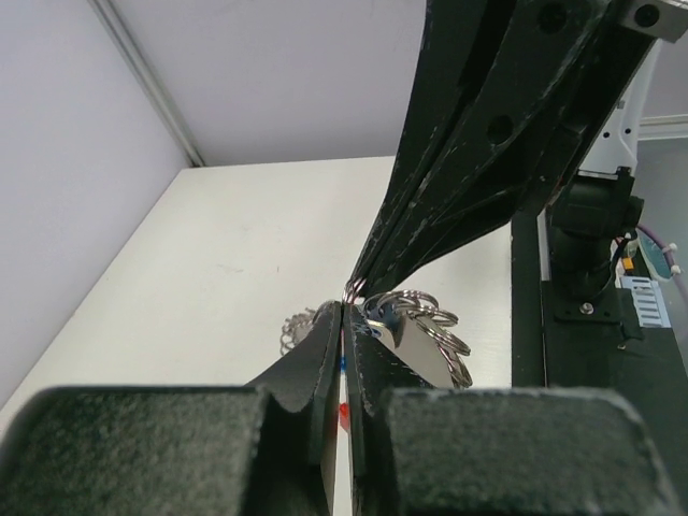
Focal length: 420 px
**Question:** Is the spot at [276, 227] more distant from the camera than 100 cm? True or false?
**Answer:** False

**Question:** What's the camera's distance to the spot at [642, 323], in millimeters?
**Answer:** 467 mm

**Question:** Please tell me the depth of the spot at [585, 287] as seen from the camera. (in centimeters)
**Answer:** 49.9 cm

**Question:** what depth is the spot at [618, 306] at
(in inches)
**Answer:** 18.9 in

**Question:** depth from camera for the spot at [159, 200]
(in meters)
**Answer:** 0.874 m

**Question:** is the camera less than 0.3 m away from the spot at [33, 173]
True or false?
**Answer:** False

